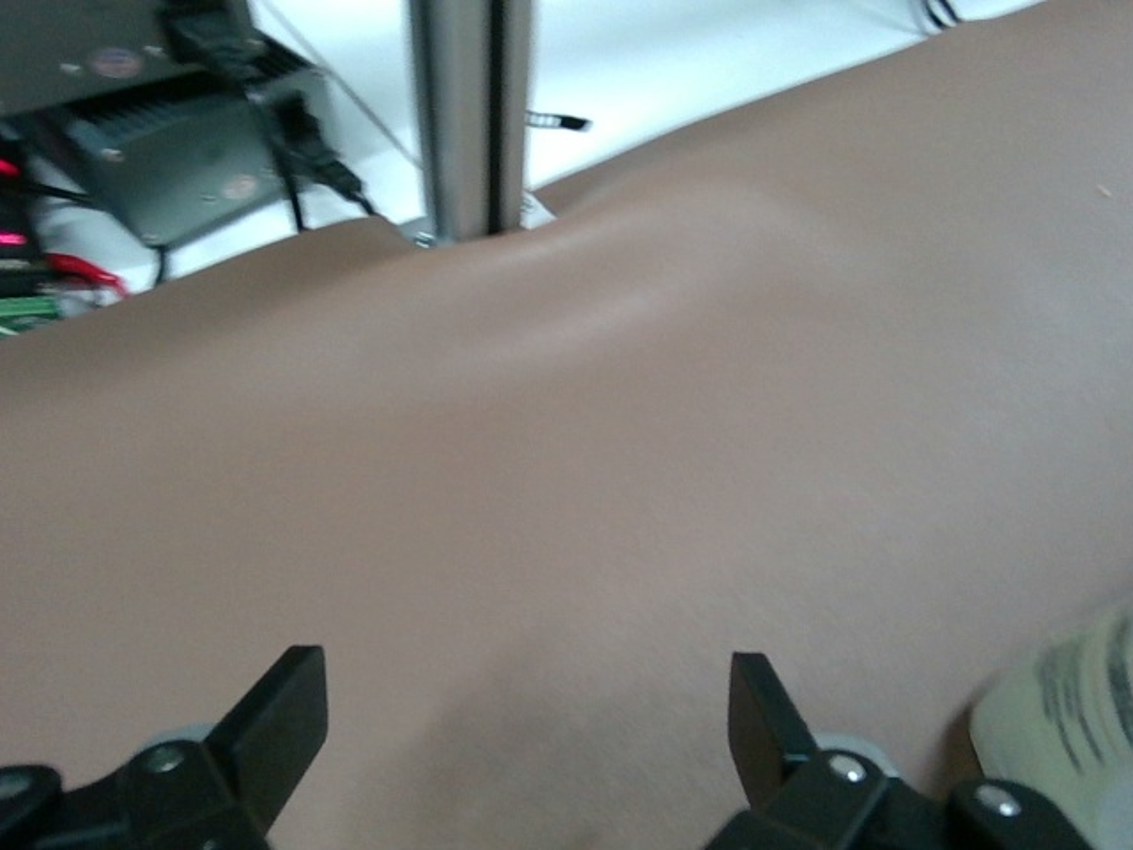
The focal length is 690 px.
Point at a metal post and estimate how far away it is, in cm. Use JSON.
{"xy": [470, 43], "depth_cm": 25.5}
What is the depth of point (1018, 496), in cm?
28.8
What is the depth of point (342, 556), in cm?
24.4
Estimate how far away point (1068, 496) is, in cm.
29.1
